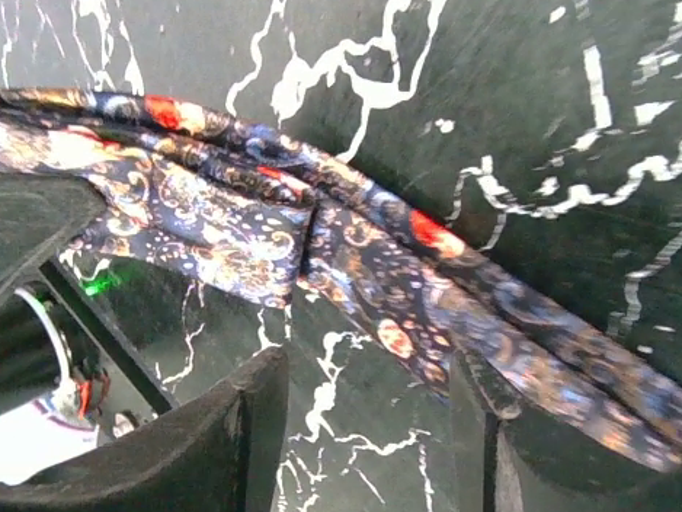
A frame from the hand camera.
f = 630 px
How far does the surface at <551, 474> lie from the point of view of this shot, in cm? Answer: Around 6.9 centimetres
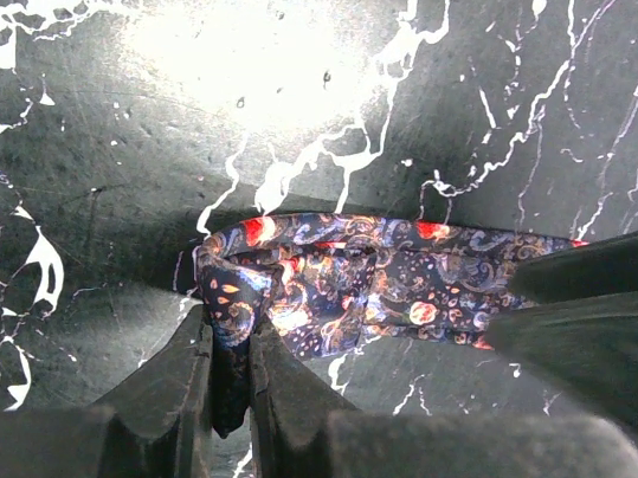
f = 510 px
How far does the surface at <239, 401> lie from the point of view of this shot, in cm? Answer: Around 12.8 centimetres
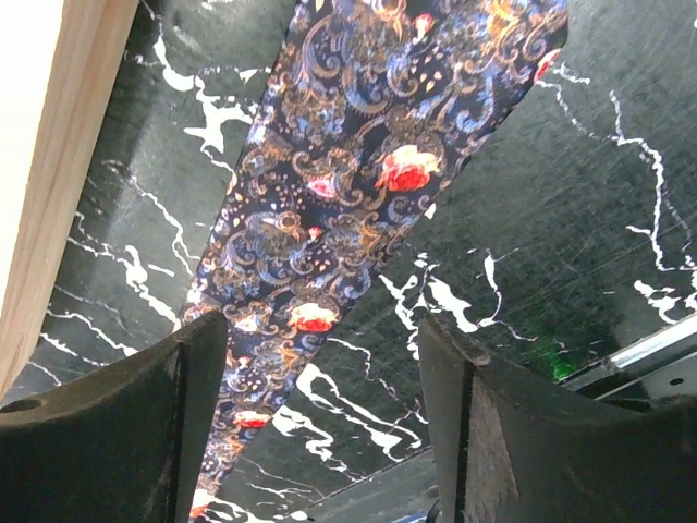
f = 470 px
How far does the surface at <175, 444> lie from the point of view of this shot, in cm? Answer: Around 10.4 centimetres
